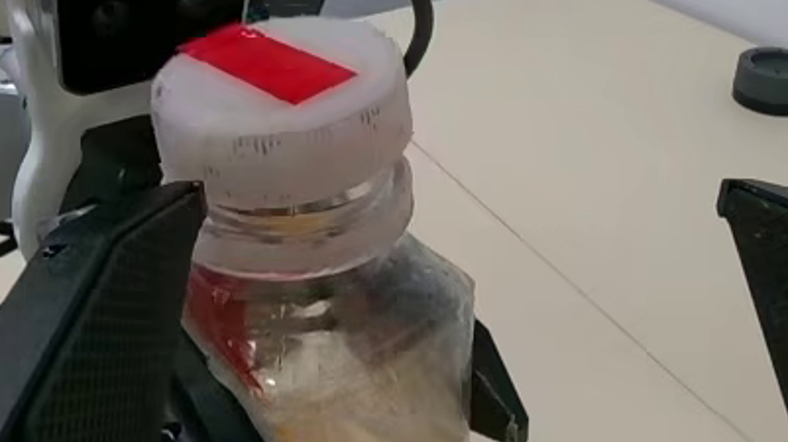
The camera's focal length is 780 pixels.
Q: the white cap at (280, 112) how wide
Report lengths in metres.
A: 0.041 metres
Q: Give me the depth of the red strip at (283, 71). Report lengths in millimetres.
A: 127 millimetres
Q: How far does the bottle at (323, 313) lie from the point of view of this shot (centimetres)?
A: 13.3 centimetres
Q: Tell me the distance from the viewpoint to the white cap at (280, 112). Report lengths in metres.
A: 0.117 metres
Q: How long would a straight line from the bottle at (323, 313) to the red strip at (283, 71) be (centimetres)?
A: 4.2 centimetres
